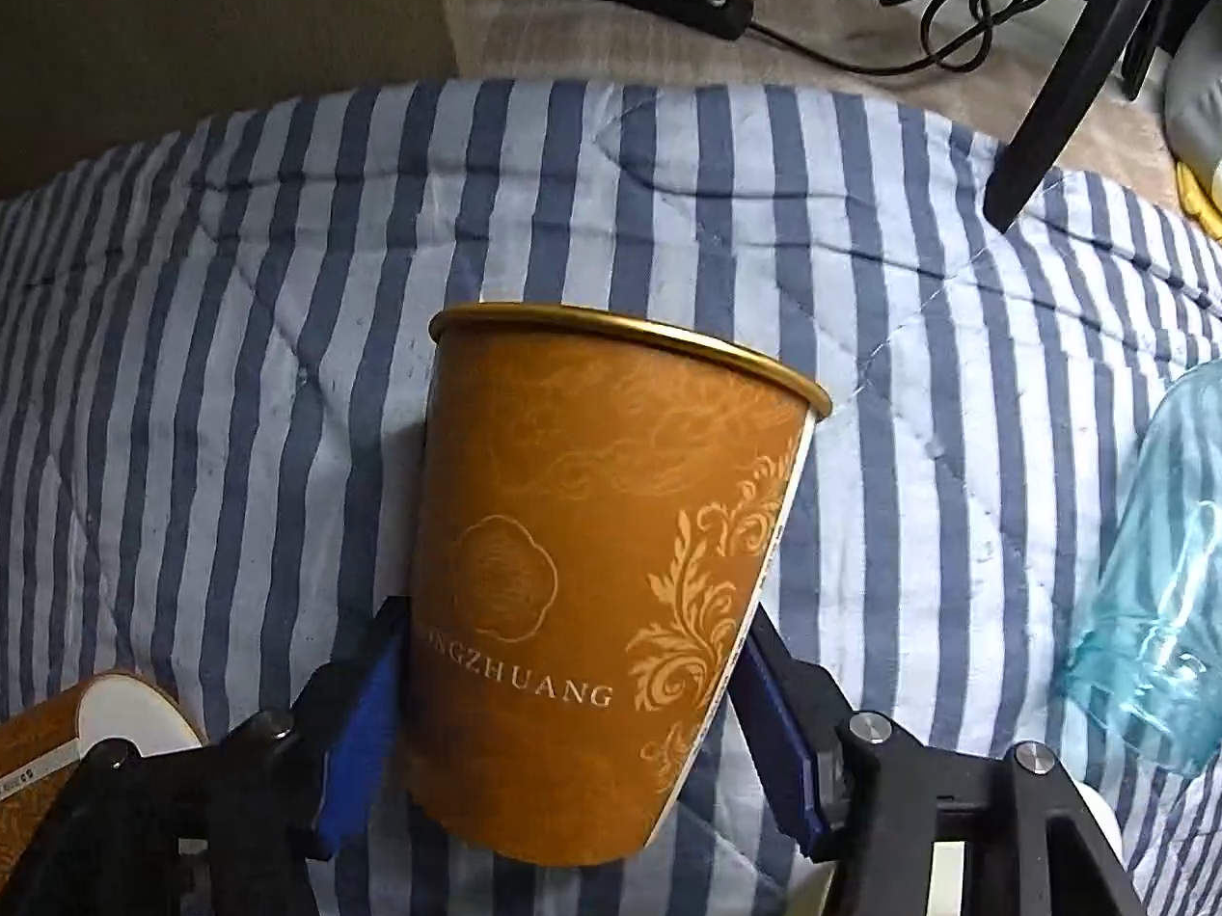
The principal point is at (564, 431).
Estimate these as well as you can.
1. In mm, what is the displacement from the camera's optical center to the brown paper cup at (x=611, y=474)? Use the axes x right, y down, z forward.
(5, 3, 74)
